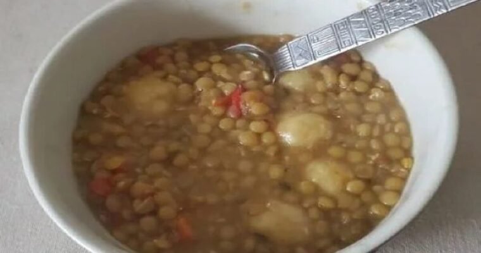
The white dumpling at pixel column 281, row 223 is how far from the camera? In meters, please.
I'd say 0.393 meters.
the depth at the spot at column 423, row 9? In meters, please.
Estimated at 0.410 meters.
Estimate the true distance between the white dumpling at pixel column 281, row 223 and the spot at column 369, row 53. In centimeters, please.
The distance is about 8.6 centimeters.
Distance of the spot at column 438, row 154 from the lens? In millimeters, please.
It's about 381 millimeters away.
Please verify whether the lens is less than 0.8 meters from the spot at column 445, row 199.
yep
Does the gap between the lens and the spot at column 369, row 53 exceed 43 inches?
nope
